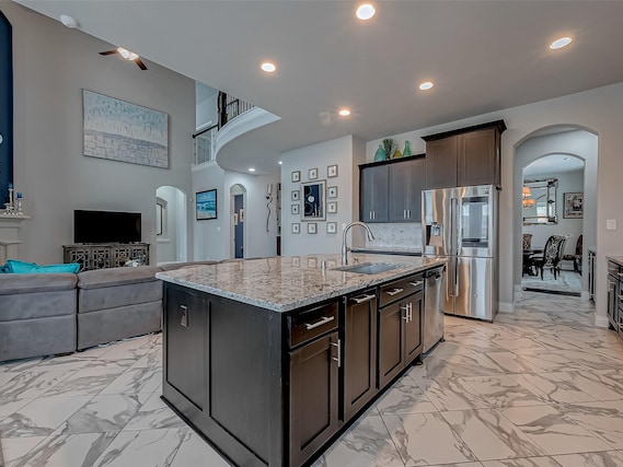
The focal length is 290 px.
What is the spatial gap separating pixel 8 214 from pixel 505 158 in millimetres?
7800

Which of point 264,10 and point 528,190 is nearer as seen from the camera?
point 264,10

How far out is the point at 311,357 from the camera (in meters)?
1.39

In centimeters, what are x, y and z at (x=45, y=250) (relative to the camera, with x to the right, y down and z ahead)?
(-516, 34, 579)

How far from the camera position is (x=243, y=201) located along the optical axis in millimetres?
8817

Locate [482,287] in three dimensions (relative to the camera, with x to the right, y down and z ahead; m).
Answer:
(2.20, 0.69, 3.75)

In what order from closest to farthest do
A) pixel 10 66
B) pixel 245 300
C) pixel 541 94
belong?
pixel 245 300, pixel 541 94, pixel 10 66

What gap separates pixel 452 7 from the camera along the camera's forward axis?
213 cm

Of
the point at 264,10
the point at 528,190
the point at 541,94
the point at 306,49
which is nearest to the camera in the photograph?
the point at 264,10

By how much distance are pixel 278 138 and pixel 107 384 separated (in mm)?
4208

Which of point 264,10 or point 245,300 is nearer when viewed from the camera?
point 245,300

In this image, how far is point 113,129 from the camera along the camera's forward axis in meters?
6.80

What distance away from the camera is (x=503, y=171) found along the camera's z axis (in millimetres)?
4030

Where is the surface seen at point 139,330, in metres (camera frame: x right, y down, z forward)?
(-1.86, 1.05, 3.21)

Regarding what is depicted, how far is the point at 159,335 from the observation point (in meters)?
3.35

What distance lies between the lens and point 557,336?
3223 mm

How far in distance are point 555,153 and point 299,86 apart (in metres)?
4.96

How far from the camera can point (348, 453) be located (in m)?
1.56

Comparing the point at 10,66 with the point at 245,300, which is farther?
the point at 10,66

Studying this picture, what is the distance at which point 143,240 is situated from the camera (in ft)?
23.8

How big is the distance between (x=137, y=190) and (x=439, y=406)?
762 cm

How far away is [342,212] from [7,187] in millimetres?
5724

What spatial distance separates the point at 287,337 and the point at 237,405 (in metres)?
0.52
